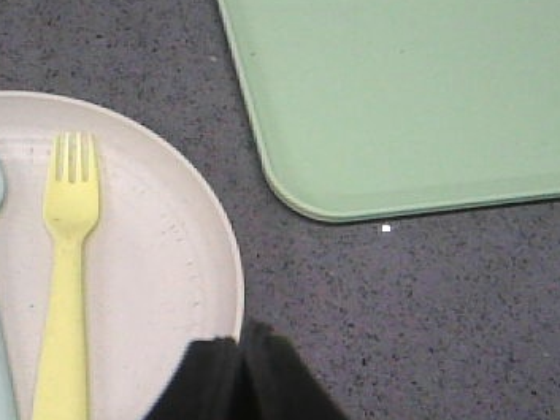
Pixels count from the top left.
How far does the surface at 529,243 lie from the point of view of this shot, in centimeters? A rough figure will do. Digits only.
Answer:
40
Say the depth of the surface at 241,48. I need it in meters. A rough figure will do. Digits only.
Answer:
0.43
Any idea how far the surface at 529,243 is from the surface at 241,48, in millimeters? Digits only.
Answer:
182
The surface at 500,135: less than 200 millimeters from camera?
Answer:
No
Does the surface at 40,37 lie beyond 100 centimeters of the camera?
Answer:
No
